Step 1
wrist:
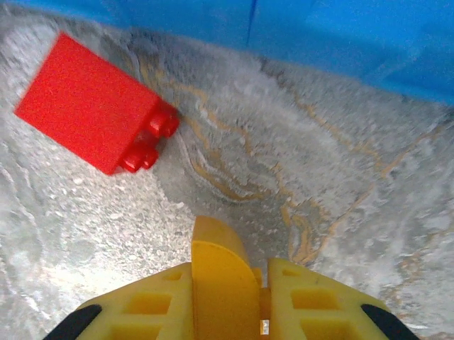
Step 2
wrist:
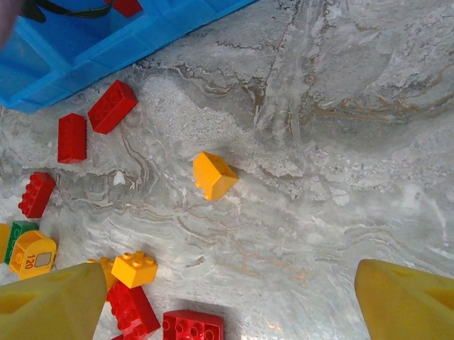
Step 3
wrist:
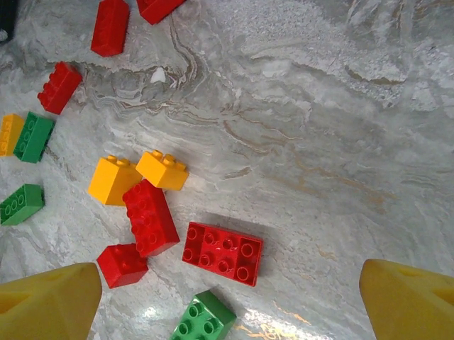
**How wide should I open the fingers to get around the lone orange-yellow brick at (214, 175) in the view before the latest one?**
4 centimetres

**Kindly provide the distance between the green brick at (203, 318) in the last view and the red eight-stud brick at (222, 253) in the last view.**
5 centimetres

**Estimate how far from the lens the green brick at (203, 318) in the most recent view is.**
20 centimetres

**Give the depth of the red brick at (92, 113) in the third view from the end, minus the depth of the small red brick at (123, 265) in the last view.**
-15 centimetres

